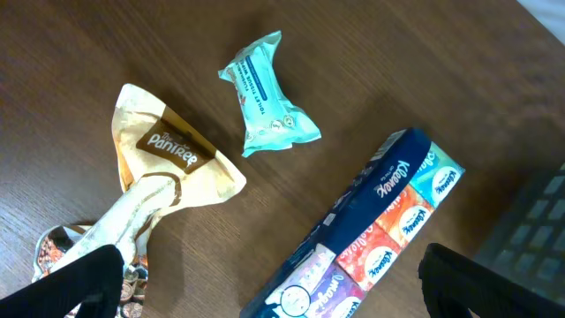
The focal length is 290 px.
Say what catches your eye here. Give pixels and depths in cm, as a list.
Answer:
- snack pouch (53,256): 27.5 cm
- multicolour tissue pack (371,230): 27.5 cm
- teal wipes packet (267,95): 28.2 cm
- cream Pantree bag (163,159): 26.9 cm

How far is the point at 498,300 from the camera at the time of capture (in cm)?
6.2

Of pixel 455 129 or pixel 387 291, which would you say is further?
pixel 455 129

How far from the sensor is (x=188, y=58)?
0.326 metres

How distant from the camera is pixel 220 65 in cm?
33.0

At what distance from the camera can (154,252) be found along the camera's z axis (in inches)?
11.82

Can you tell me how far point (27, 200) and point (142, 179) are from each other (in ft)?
0.457

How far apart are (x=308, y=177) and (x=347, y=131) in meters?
0.074

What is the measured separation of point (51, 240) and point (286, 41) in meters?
0.327

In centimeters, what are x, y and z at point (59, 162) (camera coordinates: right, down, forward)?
(-23.2, 0.2, 29.5)

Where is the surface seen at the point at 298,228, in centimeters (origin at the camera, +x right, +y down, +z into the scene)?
(1.8, 7.7, 32.4)

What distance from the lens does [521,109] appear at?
14.98 inches

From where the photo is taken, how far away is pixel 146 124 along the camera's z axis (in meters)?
0.291

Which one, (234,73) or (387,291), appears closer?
(234,73)

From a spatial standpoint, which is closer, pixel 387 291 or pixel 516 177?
pixel 387 291

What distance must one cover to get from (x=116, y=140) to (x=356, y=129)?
263 mm

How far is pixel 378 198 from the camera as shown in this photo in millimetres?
281

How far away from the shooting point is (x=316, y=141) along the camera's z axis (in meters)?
0.337
